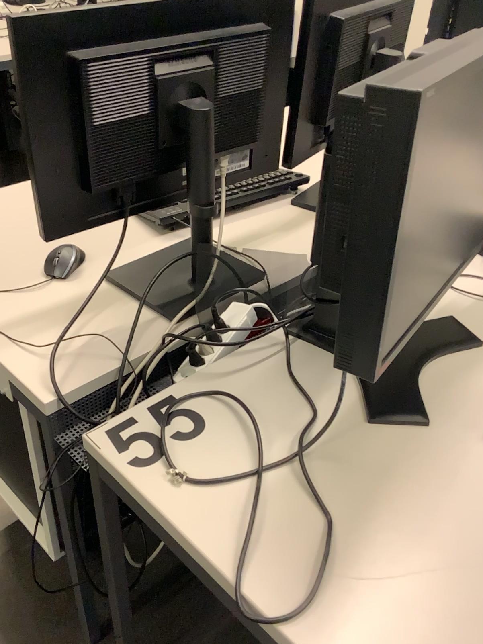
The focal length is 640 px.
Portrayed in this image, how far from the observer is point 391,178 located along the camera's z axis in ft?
2.22

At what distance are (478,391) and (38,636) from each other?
1.10 m

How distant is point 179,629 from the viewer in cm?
145

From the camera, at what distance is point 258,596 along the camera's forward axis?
0.74m

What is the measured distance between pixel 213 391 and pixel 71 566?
57cm

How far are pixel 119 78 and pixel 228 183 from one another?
0.58 m

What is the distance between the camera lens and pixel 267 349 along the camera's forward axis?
3.72 ft

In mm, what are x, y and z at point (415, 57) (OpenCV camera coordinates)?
(209, -319, 777)

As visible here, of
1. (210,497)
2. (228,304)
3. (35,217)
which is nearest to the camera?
(210,497)

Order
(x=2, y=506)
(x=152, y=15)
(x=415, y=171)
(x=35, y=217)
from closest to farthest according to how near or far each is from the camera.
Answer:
(x=152, y=15) < (x=35, y=217) < (x=415, y=171) < (x=2, y=506)

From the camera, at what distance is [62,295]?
1.25m

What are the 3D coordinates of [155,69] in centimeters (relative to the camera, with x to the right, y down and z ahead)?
(-14, -41, 105)

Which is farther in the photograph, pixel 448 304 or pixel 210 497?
pixel 448 304

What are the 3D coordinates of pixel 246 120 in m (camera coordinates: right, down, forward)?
(0.01, -0.39, 1.23)

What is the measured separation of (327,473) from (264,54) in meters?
0.78

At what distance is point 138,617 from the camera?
1468 millimetres

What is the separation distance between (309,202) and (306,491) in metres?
0.93

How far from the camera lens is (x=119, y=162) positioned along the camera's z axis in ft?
3.59

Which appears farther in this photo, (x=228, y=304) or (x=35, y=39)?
(x=228, y=304)

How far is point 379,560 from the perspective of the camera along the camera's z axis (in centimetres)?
79

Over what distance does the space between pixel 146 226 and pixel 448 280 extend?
0.68 m

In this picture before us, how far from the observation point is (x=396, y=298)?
110 centimetres

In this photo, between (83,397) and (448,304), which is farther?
(448,304)
